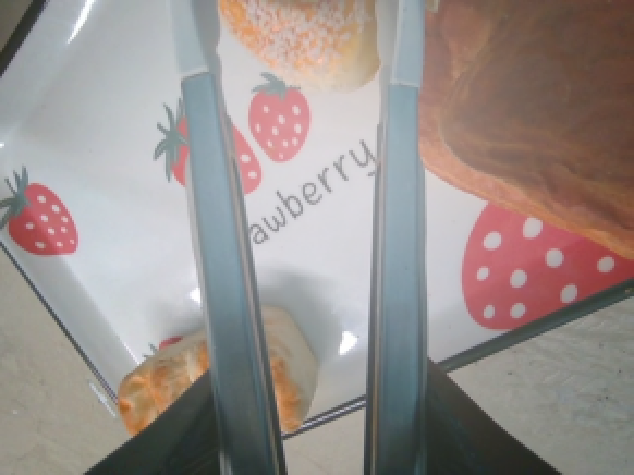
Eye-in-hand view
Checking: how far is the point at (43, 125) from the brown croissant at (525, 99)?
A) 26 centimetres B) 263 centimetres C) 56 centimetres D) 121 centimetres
A)
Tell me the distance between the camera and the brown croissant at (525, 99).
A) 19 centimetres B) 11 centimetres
B)
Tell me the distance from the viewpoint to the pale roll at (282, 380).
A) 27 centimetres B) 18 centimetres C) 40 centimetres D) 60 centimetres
B)
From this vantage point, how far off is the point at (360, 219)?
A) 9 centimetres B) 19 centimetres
B)
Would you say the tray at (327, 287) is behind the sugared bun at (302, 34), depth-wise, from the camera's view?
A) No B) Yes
B)
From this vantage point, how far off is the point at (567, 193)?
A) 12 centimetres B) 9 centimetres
A)
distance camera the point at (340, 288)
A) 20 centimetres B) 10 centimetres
A)
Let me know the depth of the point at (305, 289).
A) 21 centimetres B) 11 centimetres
A)
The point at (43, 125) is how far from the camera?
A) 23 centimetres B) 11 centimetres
A)
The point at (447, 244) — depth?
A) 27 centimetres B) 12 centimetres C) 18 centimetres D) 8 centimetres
C)
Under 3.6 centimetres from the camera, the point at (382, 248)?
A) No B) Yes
A)
